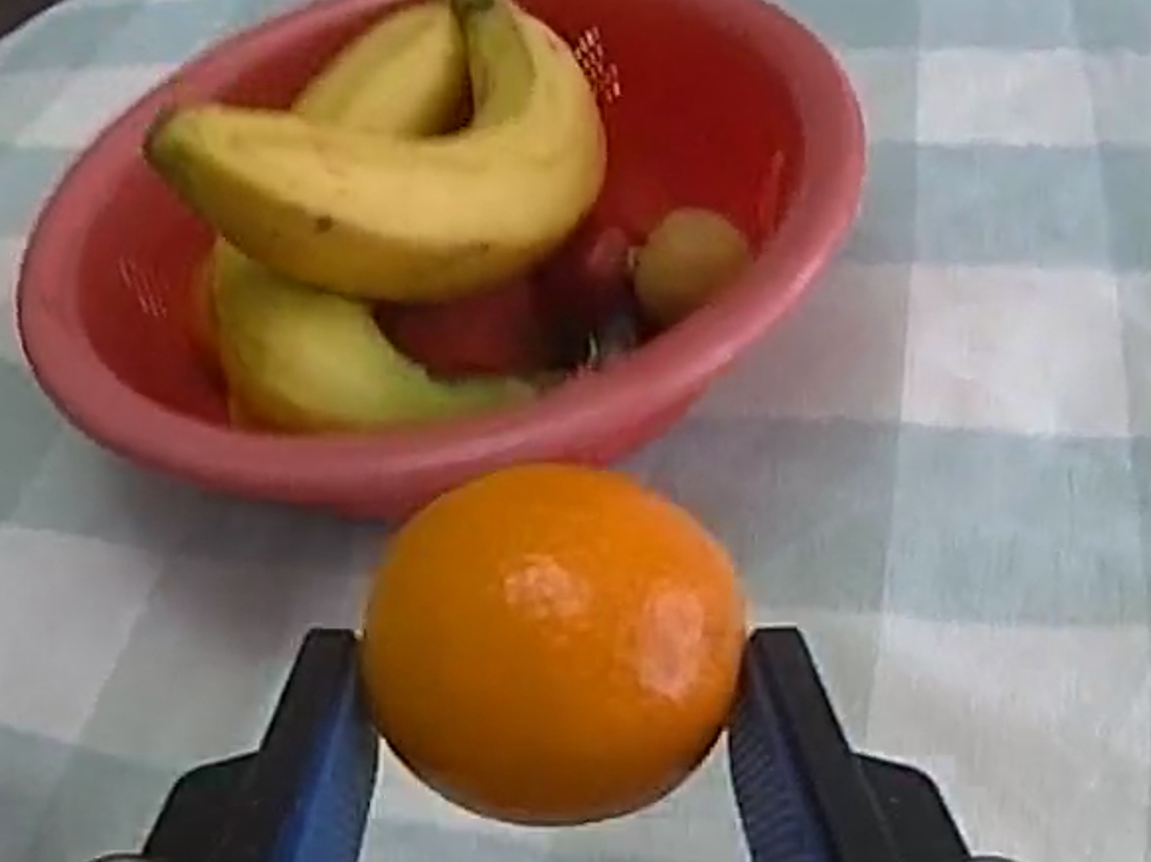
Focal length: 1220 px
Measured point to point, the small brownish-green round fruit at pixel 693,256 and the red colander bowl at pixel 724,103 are 5.4 cm apart.
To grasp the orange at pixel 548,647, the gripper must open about 3.6 cm.
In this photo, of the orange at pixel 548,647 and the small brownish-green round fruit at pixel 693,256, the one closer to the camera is the orange.
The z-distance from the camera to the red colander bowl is 29.8 cm.
